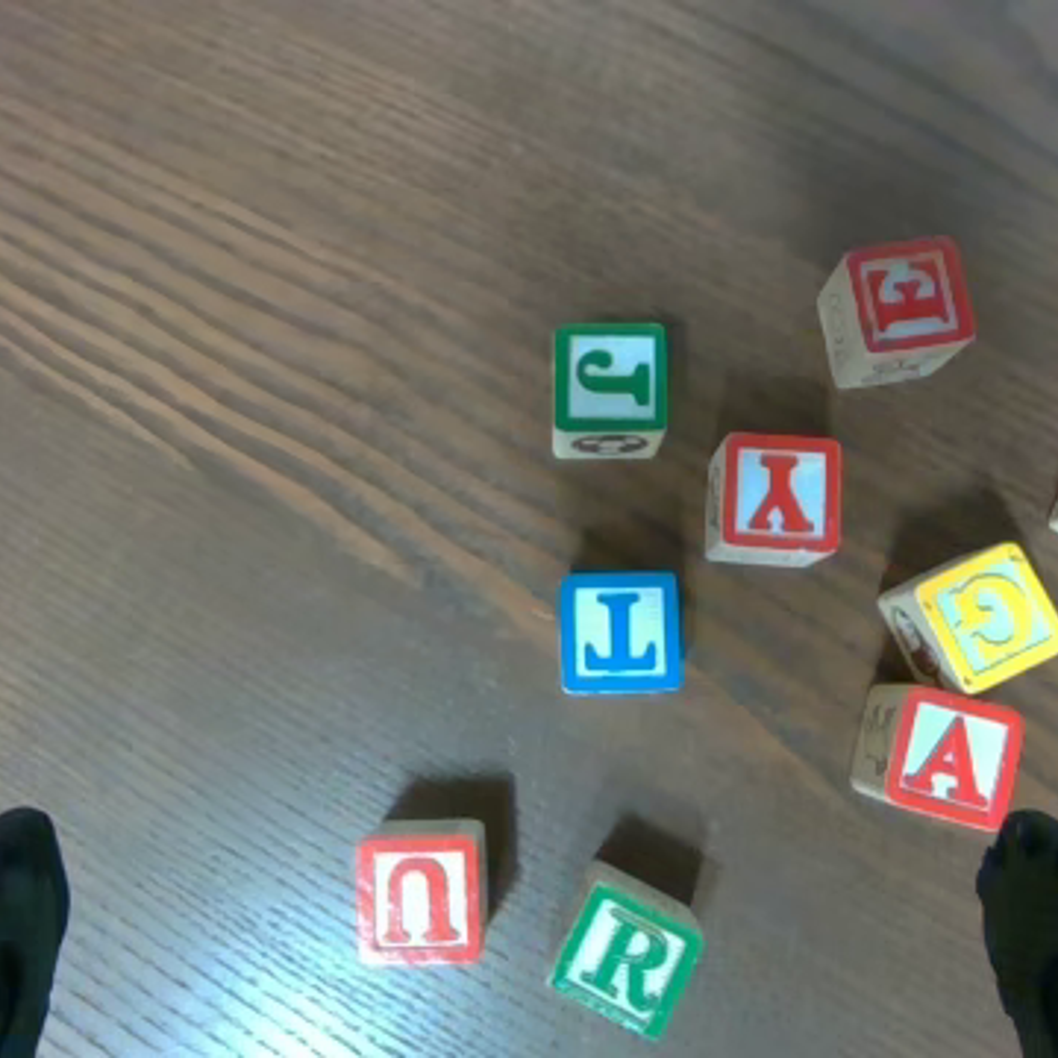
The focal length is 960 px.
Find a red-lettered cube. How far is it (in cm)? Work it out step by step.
Pixel: (421, 856)
Endpoints: (357, 893), (483, 893)
Apparent span = 483 - 357 = 126 px
Actual span ≈ 3.1 cm
Depth = focal length × actual span / apparent span = 960 × 3.1 / 126 = 23.6 cm
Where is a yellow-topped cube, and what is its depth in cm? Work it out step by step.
Pixel: (974, 621)
Endpoints: (906, 656), (1040, 589)
Apparent span = √((1040 - 906)² + (656 - 589)²) = 150 px
Actual span ≈ 3.7 cm
Depth = focal length × actual span / apparent span = 960 × 3.7 / 150 = 23.7 cm
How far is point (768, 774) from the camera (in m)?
0.264
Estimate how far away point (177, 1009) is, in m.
0.261
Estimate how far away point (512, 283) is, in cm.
29.0
